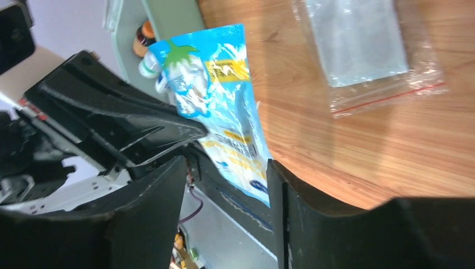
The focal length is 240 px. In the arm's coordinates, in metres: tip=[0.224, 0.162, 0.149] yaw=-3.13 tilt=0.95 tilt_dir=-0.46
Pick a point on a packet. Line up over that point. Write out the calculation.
Packet: at (224, 129)
Where the gripper would land: (263, 144)
Offset right in the picture ≈ -0.029 m
Offset up in the picture ≈ 0.005 m
Picture right, in the arm's axes = (cos(yaw), sin(yaw)) = (cos(-3.13), sin(-3.13)) = (-1.000, -0.012)
Picture up, in the arm's axes = (-sin(yaw), cos(yaw)) = (0.012, -1.000)
Move = offset right · picture right + offset up · picture up = -0.029 · (-1.000, -0.012) + 0.005 · (0.012, -1.000) = (0.029, -0.005) m
Target = tip + move = (0.224, 0.162) + (0.029, -0.005) = (0.253, 0.157) m
Length of the move = √(0.029² + (-0.005)²) = 0.029 m
Lined up before the move (within 0.02 m)? 0.029 ≥ 0.02, so no
